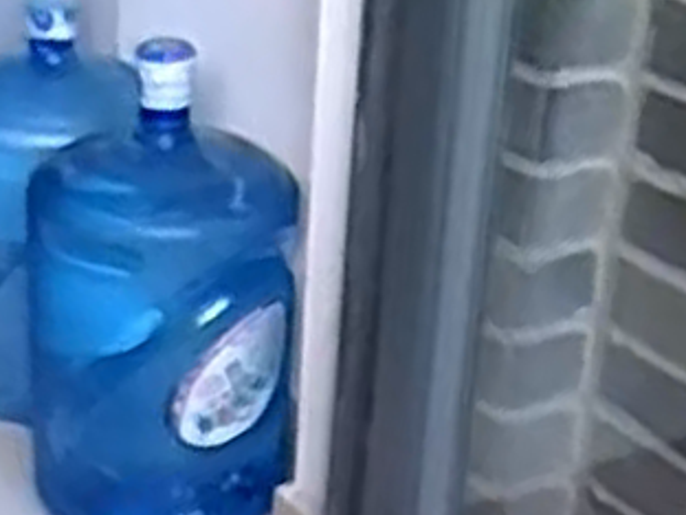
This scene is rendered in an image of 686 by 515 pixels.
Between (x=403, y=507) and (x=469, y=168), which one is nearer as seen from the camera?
(x=469, y=168)

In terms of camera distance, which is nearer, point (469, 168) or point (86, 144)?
point (469, 168)

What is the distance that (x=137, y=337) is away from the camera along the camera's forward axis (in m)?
1.571

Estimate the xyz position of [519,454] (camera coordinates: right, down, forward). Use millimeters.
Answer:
(147, 164, 1312)

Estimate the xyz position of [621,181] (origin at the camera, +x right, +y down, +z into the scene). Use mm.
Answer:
(216, -59, 1219)

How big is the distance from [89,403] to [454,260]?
523 millimetres

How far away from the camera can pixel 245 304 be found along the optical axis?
5.107 feet

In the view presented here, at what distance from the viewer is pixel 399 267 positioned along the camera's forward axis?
132.5 centimetres

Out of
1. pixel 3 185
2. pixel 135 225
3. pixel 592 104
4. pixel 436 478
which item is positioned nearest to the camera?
pixel 592 104

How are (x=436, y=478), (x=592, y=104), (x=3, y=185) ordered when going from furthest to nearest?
1. (x=3, y=185)
2. (x=436, y=478)
3. (x=592, y=104)

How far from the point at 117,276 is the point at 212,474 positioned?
0.786 ft

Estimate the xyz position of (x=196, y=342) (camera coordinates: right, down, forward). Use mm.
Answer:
(-143, 83, 1544)

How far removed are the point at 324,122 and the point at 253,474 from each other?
16.34 inches

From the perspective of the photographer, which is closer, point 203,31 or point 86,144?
point 86,144

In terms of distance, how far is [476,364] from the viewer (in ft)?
4.143

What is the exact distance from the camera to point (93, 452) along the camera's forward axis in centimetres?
162.5

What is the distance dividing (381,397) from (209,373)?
10.04 inches

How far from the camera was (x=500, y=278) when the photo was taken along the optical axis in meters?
1.227

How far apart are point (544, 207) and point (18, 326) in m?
0.798

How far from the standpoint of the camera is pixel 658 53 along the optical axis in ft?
3.846

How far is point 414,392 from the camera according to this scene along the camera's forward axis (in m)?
1.331

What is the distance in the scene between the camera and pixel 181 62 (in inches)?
59.86

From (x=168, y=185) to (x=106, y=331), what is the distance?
0.548 ft
